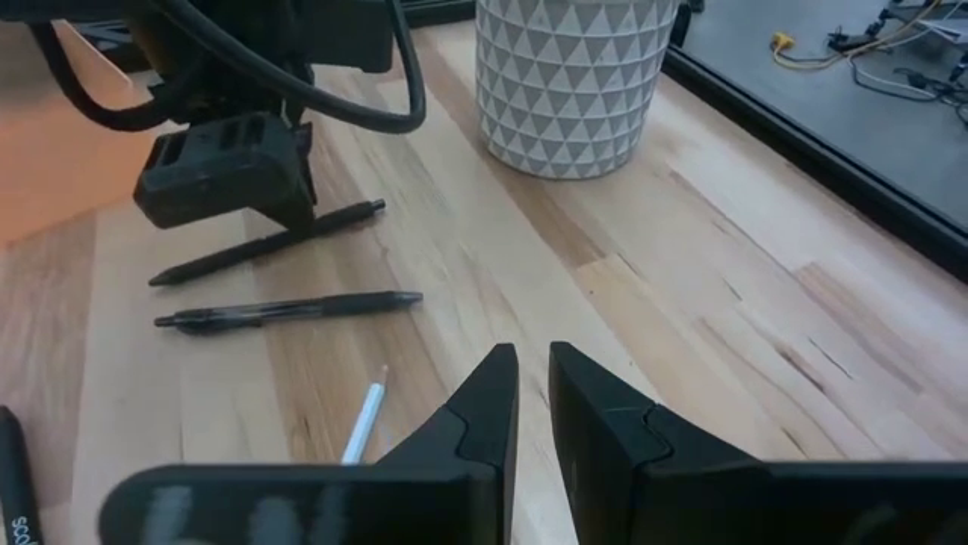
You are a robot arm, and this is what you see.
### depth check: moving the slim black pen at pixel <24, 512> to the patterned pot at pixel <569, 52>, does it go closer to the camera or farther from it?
farther

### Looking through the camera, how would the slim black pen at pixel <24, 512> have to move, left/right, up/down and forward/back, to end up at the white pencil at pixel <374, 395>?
right 13.3 cm / up 3.7 cm / forward 4.1 cm

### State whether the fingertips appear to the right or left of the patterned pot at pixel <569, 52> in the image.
left

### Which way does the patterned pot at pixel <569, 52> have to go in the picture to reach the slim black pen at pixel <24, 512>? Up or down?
down

